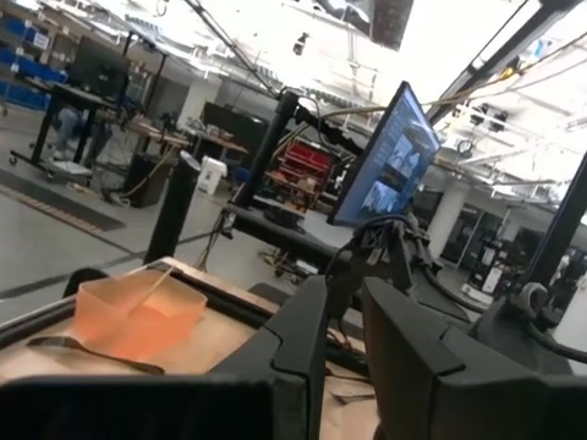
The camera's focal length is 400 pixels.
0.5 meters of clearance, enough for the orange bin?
Yep
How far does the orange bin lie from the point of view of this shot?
~0.554 meters
